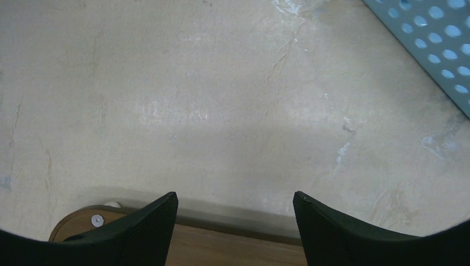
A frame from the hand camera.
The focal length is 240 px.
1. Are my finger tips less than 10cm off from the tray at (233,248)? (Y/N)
Y.
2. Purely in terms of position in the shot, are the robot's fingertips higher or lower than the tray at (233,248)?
Higher.
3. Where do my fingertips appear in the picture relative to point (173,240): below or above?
Above.
